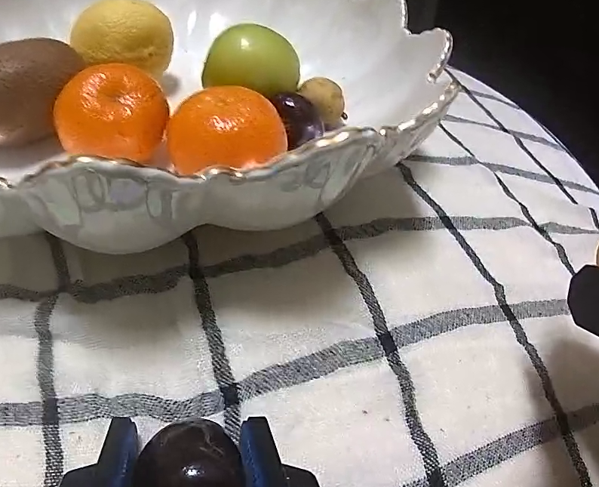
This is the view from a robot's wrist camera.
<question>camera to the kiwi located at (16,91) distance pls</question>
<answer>About 164 mm from the camera.</answer>
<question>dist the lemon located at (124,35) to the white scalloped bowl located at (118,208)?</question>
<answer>Approximately 139 mm.</answer>
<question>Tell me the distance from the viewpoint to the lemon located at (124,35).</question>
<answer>About 202 mm.</answer>
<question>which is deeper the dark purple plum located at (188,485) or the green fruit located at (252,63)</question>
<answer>The green fruit lies farther out.</answer>
